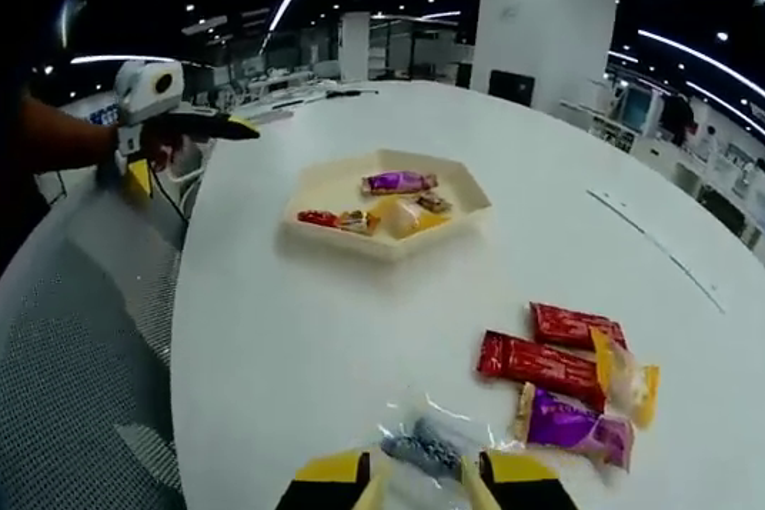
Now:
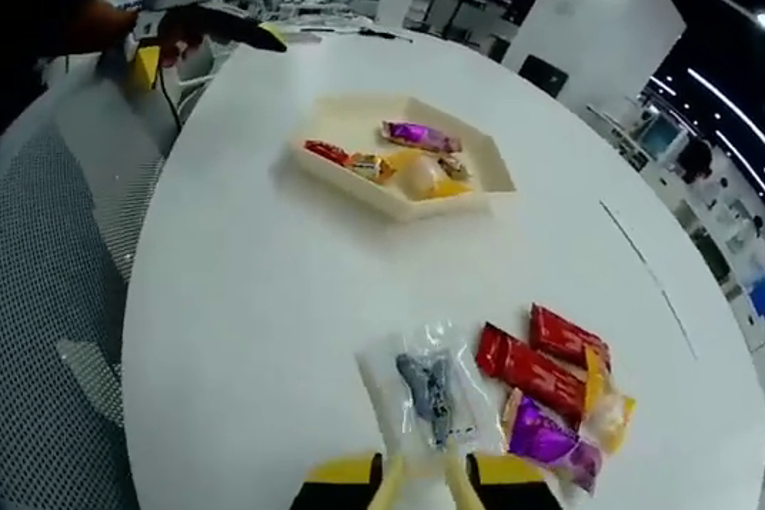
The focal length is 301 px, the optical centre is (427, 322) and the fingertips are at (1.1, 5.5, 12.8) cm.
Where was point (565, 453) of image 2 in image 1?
[587, 433]
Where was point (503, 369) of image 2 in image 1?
[508, 369]
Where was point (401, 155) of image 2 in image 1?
[382, 203]
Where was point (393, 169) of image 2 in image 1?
[377, 218]
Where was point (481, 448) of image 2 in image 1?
[495, 447]
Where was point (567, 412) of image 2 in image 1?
[583, 394]
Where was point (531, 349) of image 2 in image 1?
[536, 343]
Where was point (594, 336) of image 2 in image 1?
[600, 317]
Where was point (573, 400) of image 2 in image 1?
[587, 382]
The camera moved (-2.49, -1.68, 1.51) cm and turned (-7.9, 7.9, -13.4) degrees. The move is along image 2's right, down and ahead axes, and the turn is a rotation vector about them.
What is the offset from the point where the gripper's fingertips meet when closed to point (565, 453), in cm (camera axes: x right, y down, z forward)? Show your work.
In image 1: (587, 433)
Lens distortion: large, but it mostly cancels out here
With the camera's turn undone = (587, 433) rotated by (7.9, -7.9, 13.4) degrees = (510, 409)
Disparity in x = 510 - 565 = -55 px
Pixels from centre = 510 - 427 = 83 px
Depth = (focal length * move right - pixels from centre * move ahead) / disparity = (301 * (-2.49) - 83 * 1.51) / (-55) = (-749.49 - 125.33) / (-55) = -874.82 / (-55) = 15.9 cm
Right of the camera ~ 8.5 cm
Down from the camera ~ 8.1 cm
Offset = (right, down, depth) - fingertips = (8.5, 8.1, 15.9) - (1.1, 5.5, 12.8) = (7.4, 2.6, 3.1) cm
Between the fingers? no
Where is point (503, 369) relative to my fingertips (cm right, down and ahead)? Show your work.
In image 1: (508, 369)
Lens distortion: small
With the camera's turn undone = (508, 369) rotated by (7.9, -7.9, 13.4) degrees = (457, 339)
Disparity in x = 457 - 503 = -46 px
Pixels from centre = 457 - 427 = 30 px
Depth = (focal length * move right - pixels from centre * move ahead) / disparity = (301 * (-2.49) - 30 * 1.51) / (-46) = (-749.49 - 45.3) / (-46) = -794.79 / (-46) = 17.3 cm
Right of the camera ~ 4.5 cm
Down from the camera ~ 2.8 cm
Offset = (right, down, depth) - fingertips = (4.5, 2.8, 17.3) - (1.1, 5.5, 12.8) = (3.4, -2.7, 4.5) cm
Between the fingers? no
